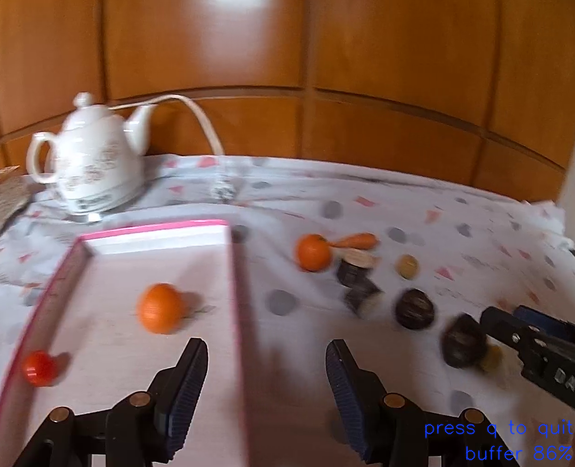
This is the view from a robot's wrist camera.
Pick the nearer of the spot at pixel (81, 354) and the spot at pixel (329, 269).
spot at pixel (81, 354)
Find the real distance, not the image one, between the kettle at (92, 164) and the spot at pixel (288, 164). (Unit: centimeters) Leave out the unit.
32.4
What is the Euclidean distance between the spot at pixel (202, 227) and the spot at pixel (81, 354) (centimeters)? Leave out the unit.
18.4
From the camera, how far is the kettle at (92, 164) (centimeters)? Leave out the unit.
32.8
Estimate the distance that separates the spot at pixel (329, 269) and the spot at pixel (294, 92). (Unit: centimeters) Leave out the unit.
33.7
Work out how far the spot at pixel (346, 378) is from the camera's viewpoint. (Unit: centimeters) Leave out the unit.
8.8
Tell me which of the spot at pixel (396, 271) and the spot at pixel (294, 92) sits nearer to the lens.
spot at pixel (396, 271)
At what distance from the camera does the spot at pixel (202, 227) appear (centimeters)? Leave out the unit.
30.5
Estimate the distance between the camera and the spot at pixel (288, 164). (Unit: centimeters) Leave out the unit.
49.7
